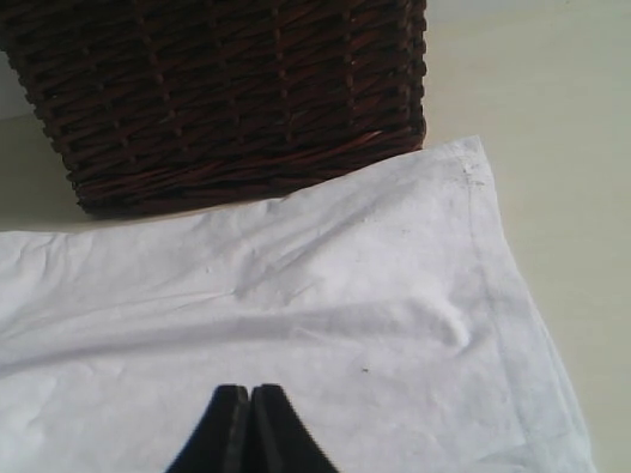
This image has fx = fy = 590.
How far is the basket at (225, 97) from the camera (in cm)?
42.4
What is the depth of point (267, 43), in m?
0.383
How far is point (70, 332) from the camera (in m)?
0.373
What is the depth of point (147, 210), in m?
0.479
